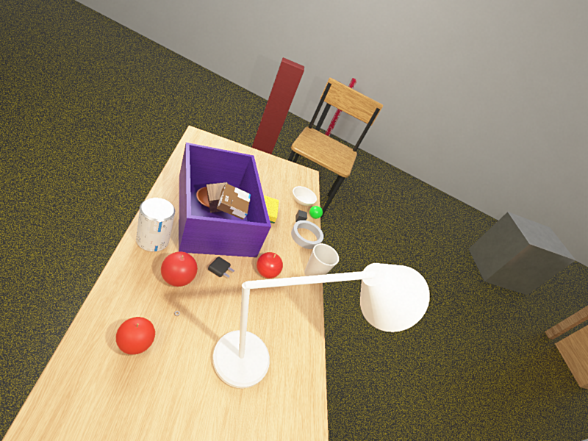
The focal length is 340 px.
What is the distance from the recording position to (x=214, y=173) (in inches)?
41.19

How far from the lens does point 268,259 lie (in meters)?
0.844

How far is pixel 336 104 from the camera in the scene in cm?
245.5

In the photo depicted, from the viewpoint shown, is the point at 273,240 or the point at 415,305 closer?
the point at 415,305

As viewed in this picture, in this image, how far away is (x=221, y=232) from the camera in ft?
2.684

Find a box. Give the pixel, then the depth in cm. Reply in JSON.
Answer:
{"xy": [234, 201], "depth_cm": 87.7}

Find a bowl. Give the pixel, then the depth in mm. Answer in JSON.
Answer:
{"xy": [303, 195], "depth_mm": 1190}

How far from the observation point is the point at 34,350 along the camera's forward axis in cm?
133.6

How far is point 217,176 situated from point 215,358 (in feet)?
1.857

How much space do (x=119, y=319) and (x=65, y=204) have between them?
4.995 feet

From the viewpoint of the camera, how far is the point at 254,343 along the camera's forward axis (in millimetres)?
719

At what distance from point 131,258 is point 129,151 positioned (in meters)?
1.857

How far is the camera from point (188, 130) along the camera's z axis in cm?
122.6

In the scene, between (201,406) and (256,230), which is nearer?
(201,406)

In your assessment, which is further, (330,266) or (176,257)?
(330,266)

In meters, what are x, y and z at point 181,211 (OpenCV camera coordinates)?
(-0.281, -0.023, 0.863)

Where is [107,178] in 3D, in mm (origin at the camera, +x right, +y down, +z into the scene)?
(-1145, -255, 2112)

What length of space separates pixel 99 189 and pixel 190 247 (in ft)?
4.968

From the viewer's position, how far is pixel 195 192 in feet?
3.299

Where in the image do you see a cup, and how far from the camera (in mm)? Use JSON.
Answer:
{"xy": [323, 256], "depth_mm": 939}
